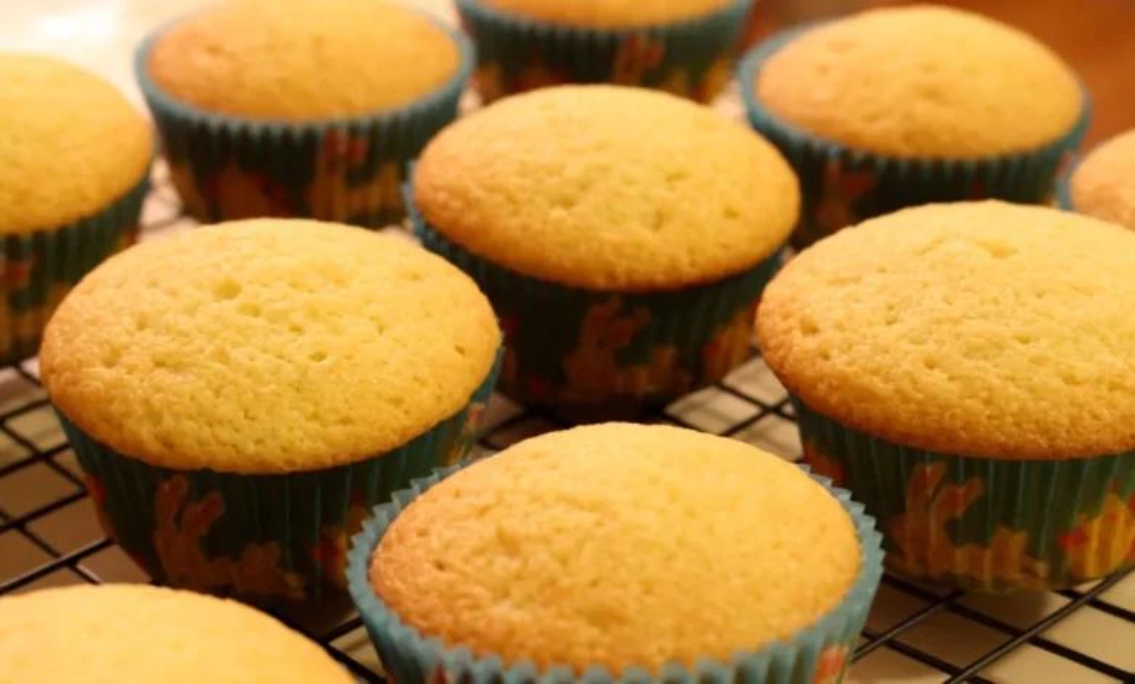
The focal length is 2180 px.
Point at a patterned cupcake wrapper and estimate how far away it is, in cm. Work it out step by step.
Position in the image: (258, 513)
Opposite edges: (105, 530), (467, 456)
Span in the image = √((467 − 105)² + (530 − 456)²) = 369 px
True span ≈ 5.6 cm
Depth = focal length × true span / span in the image = 2180 × 5.6 / 369 = 33.1 cm
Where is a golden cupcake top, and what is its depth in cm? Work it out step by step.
Position in the image: (620, 550)
Opposite edges: (376, 559), (856, 542)
Span in the image = √((856 − 376)² + (559 − 542)²) = 480 px
True span ≈ 6.3 cm
Depth = focal length × true span / span in the image = 2180 × 6.3 / 480 = 28.6 cm
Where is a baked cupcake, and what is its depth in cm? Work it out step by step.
Position in the image: (262, 395)
Opposite edges: (74, 447), (494, 325)
Span in the image = √((494 − 74)² + (447 − 325)²) = 437 px
True span ≈ 6.6 cm
Depth = focal length × true span / span in the image = 2180 × 6.6 / 437 = 32.9 cm
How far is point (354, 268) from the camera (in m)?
0.343
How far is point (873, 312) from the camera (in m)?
0.337
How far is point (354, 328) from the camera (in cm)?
33.1
